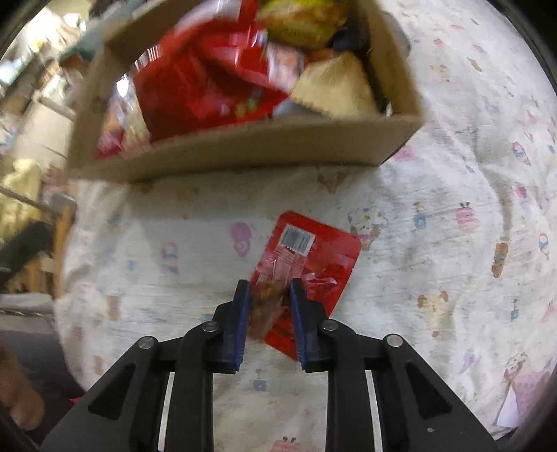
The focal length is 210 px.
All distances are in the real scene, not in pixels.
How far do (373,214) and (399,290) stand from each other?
0.180 feet

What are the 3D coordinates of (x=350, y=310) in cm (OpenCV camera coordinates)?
(5.2, 5.1, 12.5)

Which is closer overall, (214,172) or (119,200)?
(214,172)

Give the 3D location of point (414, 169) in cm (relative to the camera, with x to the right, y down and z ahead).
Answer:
(10.8, -4.6, 12.9)

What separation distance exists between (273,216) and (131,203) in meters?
0.166

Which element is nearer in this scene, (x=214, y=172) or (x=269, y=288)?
(x=269, y=288)

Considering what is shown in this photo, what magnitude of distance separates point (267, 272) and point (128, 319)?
0.160 metres

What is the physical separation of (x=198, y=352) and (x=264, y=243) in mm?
102

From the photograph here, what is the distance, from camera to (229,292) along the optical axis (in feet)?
0.504

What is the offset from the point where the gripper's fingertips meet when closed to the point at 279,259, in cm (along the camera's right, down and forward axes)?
(0.5, -1.8, 1.2)

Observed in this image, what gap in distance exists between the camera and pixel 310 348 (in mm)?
65

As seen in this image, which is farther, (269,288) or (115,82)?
(115,82)

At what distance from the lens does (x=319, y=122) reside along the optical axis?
0.292ft

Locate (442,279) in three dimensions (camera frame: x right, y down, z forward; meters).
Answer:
(0.115, 0.032, 0.105)

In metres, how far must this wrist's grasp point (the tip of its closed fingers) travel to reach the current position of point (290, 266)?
0.020

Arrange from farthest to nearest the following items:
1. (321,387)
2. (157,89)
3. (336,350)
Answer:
(321,387)
(157,89)
(336,350)

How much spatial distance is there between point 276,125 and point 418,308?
0.138m

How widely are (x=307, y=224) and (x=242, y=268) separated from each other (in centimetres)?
5.6

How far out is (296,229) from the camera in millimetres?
145

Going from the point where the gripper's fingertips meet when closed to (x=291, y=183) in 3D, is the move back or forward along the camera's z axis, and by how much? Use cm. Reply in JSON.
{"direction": "forward", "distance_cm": 3.0}

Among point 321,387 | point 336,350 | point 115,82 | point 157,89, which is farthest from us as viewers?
point 115,82

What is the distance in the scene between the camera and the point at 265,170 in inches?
6.56

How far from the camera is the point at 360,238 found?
135 millimetres

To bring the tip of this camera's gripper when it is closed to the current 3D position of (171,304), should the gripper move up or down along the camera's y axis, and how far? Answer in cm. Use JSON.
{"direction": "down", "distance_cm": 2.7}

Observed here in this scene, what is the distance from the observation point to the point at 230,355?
0.063m

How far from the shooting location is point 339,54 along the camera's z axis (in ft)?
0.367

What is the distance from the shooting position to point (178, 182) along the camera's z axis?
0.622 feet
